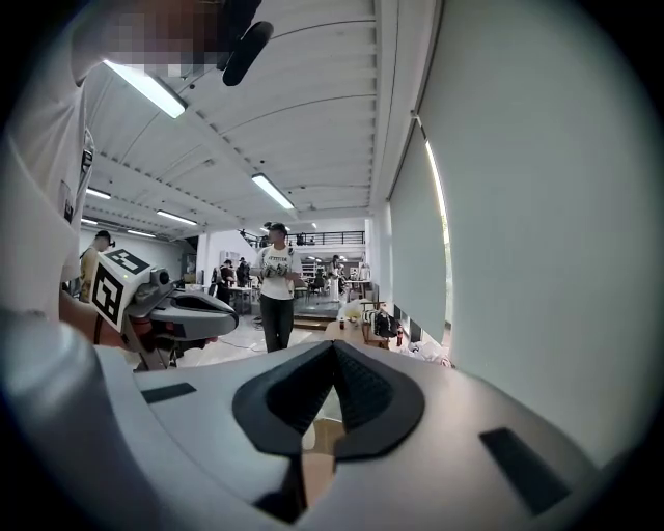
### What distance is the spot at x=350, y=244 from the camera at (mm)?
4840

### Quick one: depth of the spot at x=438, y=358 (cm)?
75.5

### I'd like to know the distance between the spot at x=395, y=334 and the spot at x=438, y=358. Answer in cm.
80.6

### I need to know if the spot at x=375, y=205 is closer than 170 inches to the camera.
Yes.

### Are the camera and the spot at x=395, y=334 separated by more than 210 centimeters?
No.

